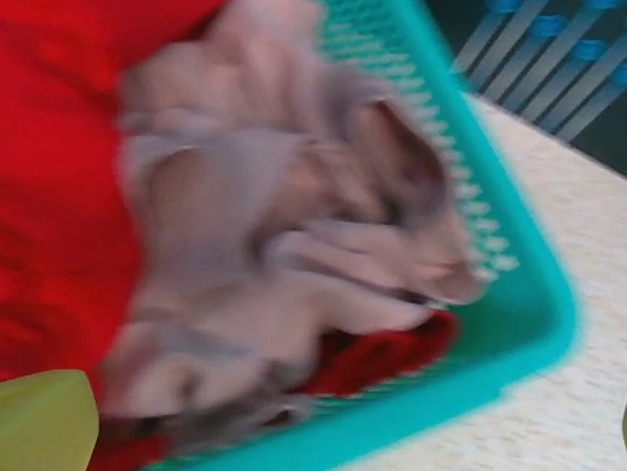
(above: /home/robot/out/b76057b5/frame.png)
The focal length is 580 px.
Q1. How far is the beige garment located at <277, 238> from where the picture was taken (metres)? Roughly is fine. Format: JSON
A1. {"result_m": 0.24}

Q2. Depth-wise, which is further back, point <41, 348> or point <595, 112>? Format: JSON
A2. {"result": "point <595, 112>"}

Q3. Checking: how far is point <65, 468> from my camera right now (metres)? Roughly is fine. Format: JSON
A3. {"result_m": 0.09}

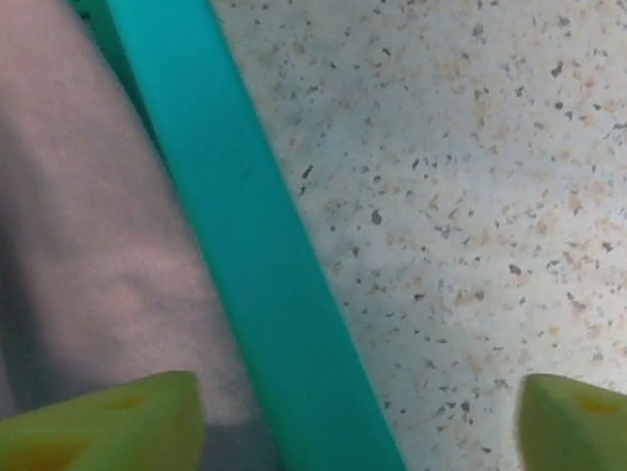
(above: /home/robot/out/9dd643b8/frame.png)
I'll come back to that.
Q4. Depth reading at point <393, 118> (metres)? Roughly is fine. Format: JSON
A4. {"result_m": 0.18}

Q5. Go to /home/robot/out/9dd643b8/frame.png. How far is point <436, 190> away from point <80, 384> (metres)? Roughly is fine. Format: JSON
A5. {"result_m": 0.13}

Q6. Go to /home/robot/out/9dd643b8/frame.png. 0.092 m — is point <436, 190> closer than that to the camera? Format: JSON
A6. {"result": false}

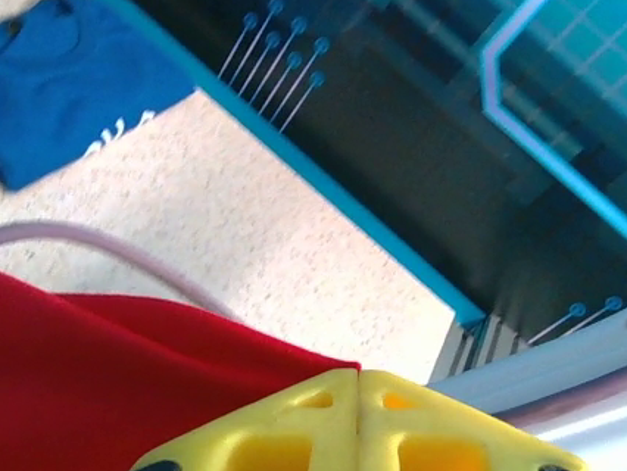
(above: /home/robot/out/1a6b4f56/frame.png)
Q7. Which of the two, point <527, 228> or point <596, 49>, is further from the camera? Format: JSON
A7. {"result": "point <527, 228>"}

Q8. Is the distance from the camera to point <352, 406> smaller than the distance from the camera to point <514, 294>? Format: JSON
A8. {"result": true}

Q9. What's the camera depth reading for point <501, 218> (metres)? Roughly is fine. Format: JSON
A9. {"result_m": 0.68}

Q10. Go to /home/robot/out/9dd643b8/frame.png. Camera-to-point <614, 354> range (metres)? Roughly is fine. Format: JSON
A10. {"result_m": 0.16}

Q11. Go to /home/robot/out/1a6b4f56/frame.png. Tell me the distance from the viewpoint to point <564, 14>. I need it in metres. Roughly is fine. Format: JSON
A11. {"result_m": 0.53}

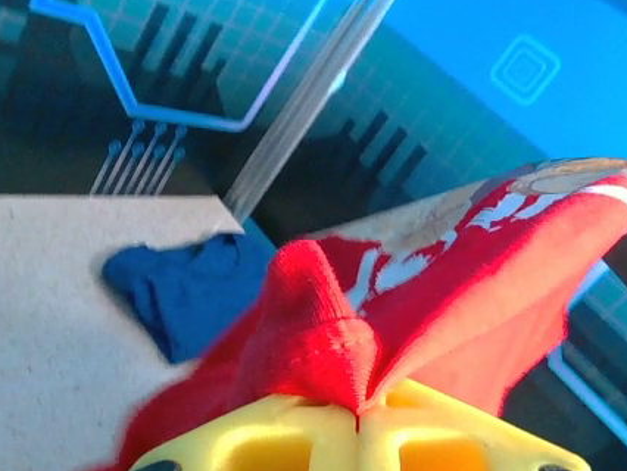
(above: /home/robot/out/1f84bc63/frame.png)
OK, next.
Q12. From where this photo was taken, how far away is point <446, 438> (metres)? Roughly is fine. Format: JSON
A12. {"result_m": 0.07}

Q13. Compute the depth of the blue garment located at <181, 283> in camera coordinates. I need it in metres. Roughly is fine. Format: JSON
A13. {"result_m": 0.72}

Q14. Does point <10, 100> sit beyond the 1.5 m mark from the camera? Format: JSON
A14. {"result": false}

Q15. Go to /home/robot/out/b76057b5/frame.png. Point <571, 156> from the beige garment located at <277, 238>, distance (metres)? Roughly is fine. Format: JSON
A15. {"result_m": 0.34}

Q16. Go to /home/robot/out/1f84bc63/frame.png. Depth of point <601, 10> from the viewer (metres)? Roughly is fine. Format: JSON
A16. {"result_m": 0.67}

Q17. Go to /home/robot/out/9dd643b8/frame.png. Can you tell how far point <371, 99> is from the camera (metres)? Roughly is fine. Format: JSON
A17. {"result_m": 0.18}

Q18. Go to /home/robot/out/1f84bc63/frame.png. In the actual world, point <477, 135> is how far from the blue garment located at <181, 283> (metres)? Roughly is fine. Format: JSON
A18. {"result_m": 0.44}

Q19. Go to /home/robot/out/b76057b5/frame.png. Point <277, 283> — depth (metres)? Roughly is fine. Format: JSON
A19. {"result_m": 0.22}

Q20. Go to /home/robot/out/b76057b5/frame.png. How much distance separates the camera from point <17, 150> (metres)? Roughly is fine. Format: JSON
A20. {"result_m": 0.19}

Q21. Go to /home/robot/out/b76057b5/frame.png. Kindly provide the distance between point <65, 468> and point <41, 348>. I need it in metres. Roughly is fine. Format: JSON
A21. {"result_m": 0.11}

